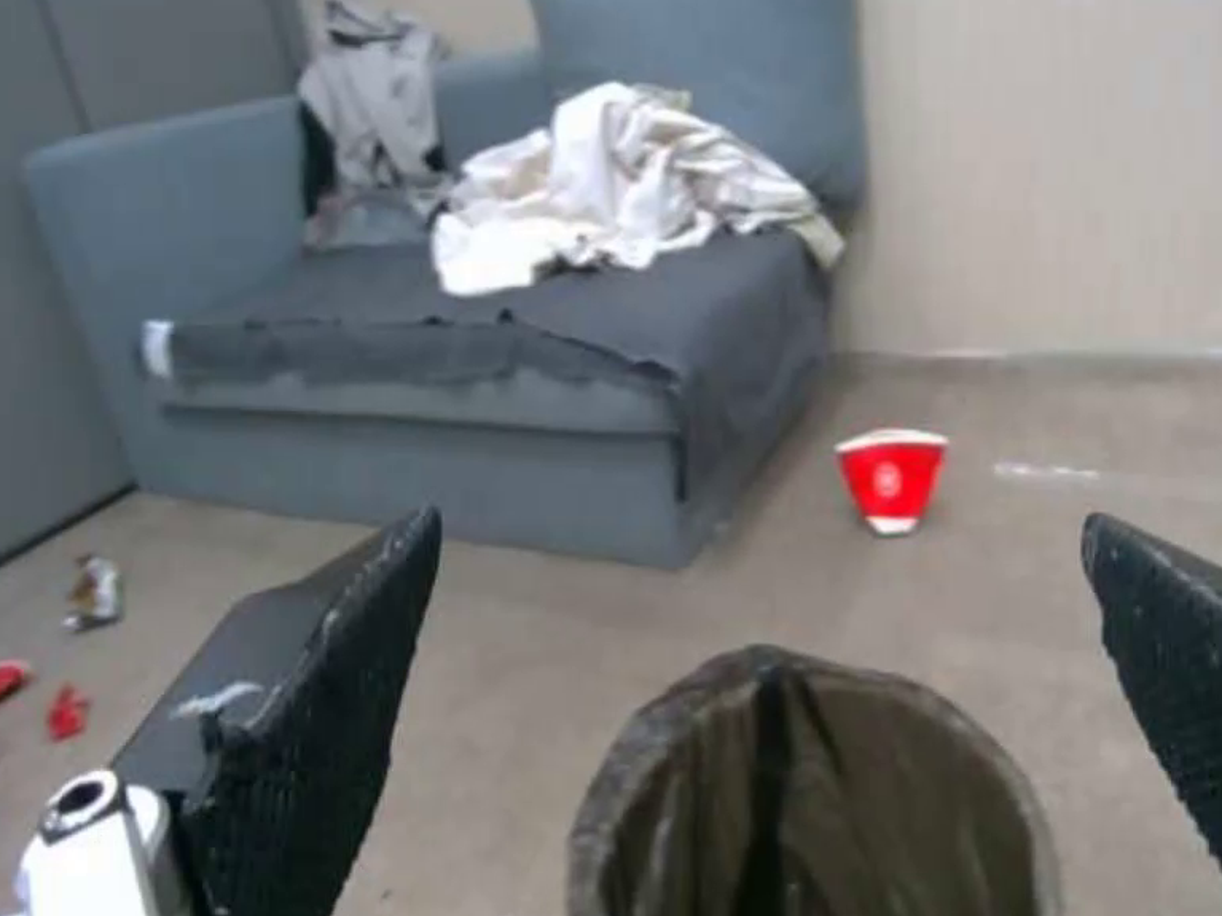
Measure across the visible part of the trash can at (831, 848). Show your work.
Physical size ≈ 26.2 cm
Edge pixels: (568, 852), (1053, 846)
Apparent size = √((1053 − 568)² + (852 − 846)²) = 485 px
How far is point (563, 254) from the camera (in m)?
1.274
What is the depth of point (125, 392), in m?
1.634
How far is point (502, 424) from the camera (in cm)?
117.4
